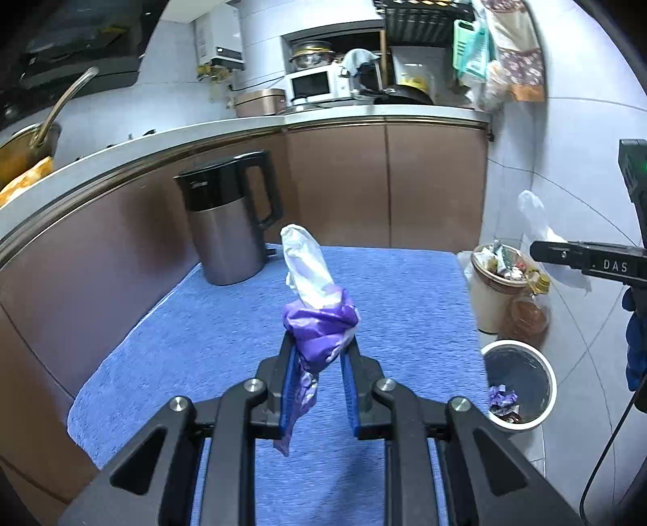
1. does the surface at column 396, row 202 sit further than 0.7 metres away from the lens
yes
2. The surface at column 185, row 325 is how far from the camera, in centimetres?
Close to 39.4 centimetres.
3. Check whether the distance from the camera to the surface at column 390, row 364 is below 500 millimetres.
yes
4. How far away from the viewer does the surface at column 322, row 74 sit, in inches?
Estimated at 46.8 inches.
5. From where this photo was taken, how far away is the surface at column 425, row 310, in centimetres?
Its depth is about 35.4 centimetres.
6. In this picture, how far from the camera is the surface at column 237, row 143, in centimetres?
Estimated at 70.4 centimetres.
